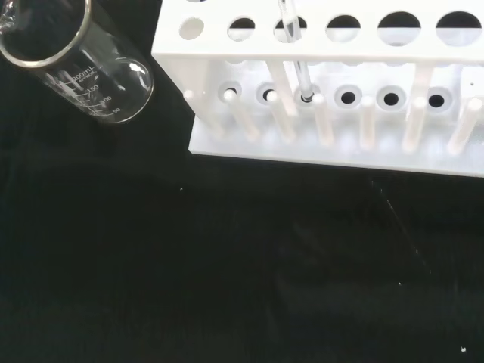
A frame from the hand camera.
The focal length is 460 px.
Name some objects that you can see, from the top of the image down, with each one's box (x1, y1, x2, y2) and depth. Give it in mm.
1. clear glass beaker: [0, 0, 154, 123], 284 mm
2. glass stirring rod: [278, 0, 314, 103], 235 mm
3. white test tube rack: [152, 0, 484, 177], 319 mm

